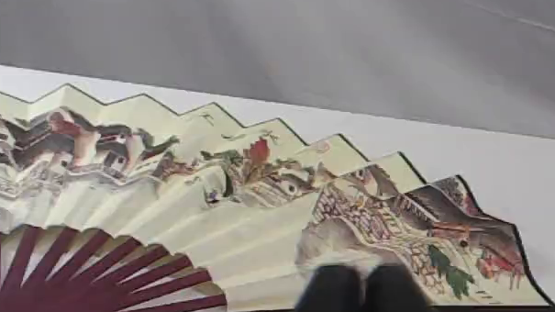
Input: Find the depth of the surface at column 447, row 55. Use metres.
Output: 1.39
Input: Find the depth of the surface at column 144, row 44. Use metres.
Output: 1.45
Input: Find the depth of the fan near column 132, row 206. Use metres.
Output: 0.52
